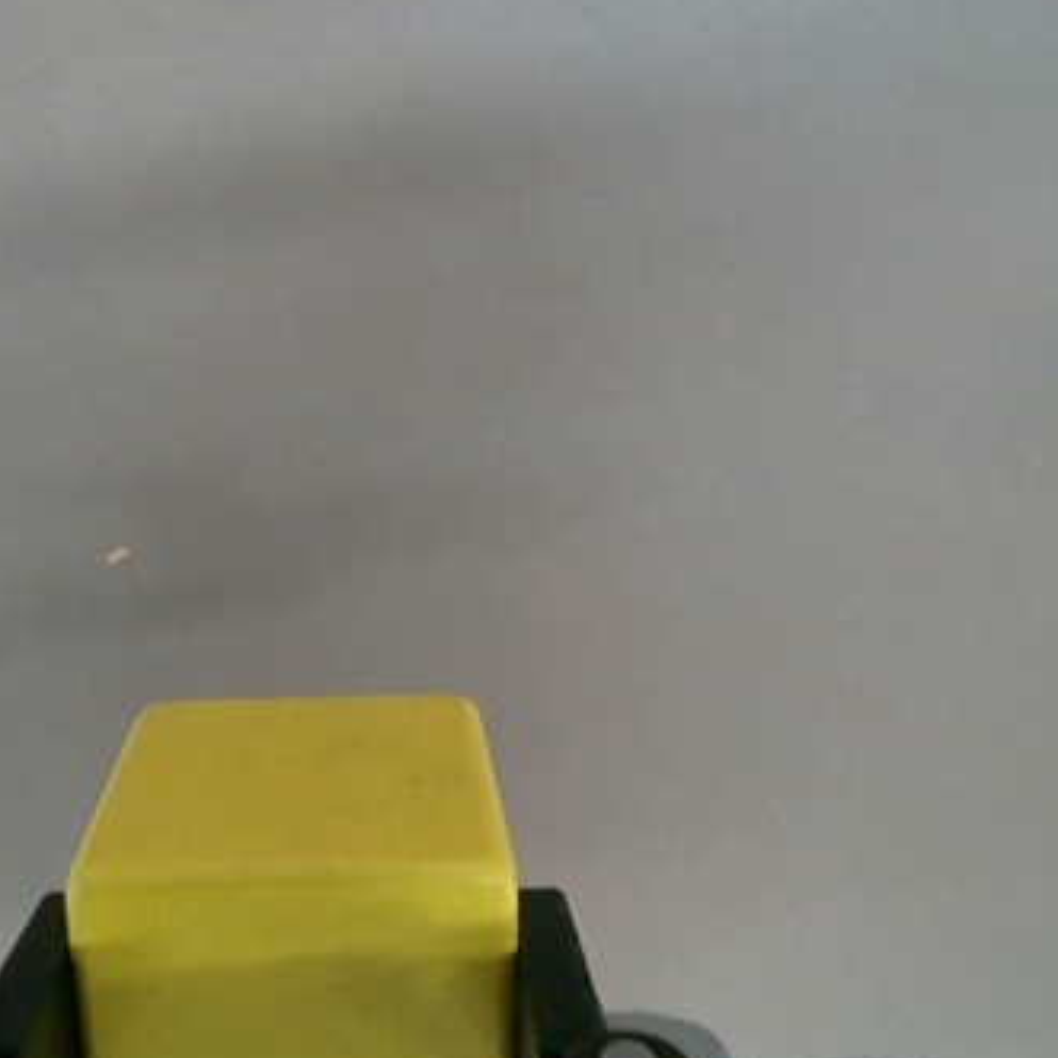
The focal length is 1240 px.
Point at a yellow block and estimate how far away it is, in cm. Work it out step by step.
Pixel: (295, 883)
Edges: (82, 975), (510, 965)
Size in the image = √((510 - 82)² + (975 - 965)²) = 428 px
Physical size ≈ 4.6 cm
Distance = focal length × physical size / size in the image = 1240 × 4.6 / 428 = 13.3 cm
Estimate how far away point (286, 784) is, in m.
0.15
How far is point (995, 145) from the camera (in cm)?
36.2
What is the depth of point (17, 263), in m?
0.42
